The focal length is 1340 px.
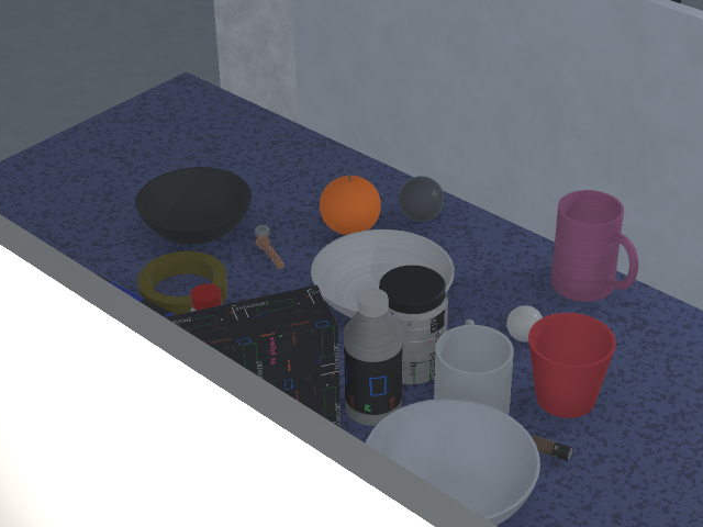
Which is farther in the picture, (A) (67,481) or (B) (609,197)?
(B) (609,197)

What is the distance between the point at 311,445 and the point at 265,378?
0.61 meters

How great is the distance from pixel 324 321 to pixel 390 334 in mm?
78

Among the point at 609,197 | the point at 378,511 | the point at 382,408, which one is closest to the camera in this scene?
the point at 378,511

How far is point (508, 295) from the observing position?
155.1cm

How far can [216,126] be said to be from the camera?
6.150ft

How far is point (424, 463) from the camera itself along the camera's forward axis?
1.32 meters

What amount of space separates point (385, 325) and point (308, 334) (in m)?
0.09

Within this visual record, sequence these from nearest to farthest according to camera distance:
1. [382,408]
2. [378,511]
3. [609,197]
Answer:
[378,511] → [382,408] → [609,197]

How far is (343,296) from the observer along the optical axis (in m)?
1.54

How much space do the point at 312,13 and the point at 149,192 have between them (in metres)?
0.58

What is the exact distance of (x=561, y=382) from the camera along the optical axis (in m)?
1.35

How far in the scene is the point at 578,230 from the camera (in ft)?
4.88

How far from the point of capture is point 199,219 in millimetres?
1682

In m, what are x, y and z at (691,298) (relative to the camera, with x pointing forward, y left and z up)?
(1.852, -0.467, -0.048)

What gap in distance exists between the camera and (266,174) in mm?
1772

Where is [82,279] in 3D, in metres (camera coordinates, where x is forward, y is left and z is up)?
(0.796, 0.160, -0.010)

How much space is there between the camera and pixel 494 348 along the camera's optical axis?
1.39 meters

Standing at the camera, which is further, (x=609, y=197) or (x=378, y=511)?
(x=609, y=197)

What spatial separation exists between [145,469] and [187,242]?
0.80m

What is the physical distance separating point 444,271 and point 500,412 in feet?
0.89

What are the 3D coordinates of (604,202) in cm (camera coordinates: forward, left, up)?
(153.5, -28.9, 7.0)
